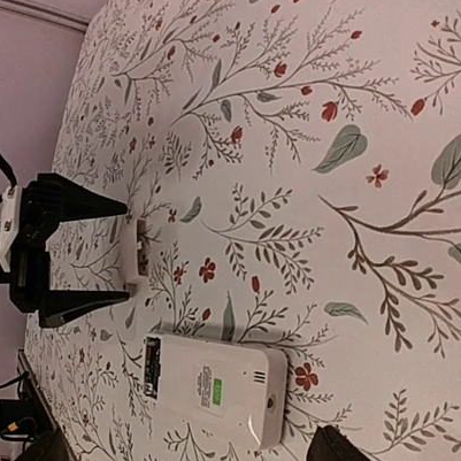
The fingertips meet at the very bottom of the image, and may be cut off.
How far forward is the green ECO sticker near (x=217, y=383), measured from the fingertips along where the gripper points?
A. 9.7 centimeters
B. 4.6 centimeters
A.
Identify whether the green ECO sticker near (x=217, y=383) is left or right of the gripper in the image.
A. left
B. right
B.
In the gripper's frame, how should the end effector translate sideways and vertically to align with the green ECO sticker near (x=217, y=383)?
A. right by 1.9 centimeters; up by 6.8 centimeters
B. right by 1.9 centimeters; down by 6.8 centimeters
B.
